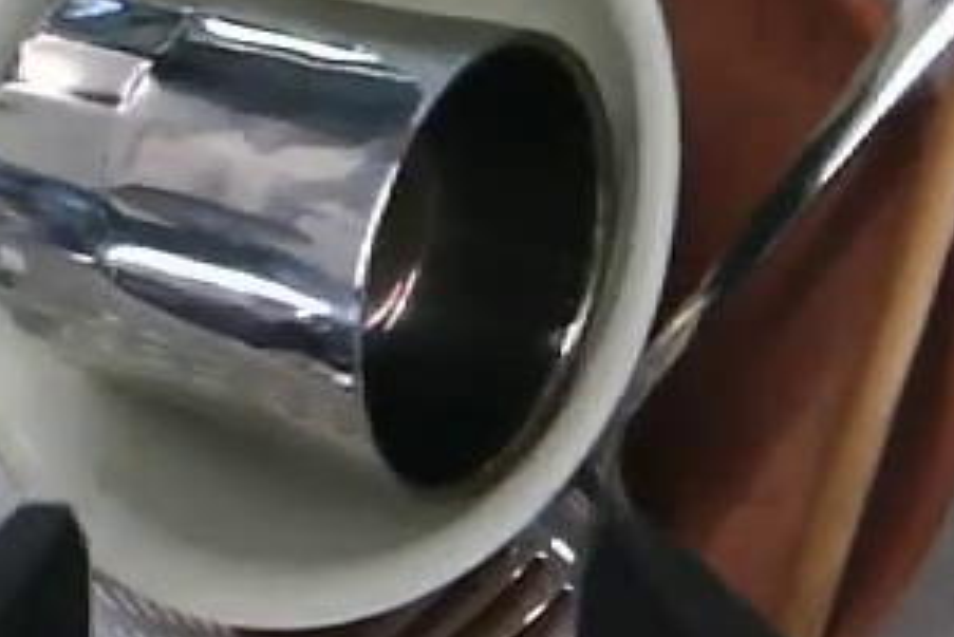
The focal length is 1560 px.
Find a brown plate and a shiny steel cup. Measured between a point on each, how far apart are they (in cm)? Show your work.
Brown plate: at (771, 7), depth ≈ 22.7 cm
Shiny steel cup: at (305, 217), depth ≈ 19.6 cm
Gap across the image ≈ 7.4 cm
Depth gap = 22.7 − 19.6 = 3.1 cm
Distance = √(gap across the image² + depth gap²) = √(7.4² + 3.1²) = 8.0 cm
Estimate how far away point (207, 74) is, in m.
0.211
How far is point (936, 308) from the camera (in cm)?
21.1
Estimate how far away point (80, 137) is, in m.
0.219
